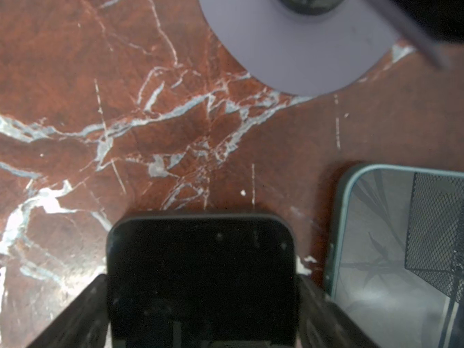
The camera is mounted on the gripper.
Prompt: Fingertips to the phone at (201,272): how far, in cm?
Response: 1.3 centimeters

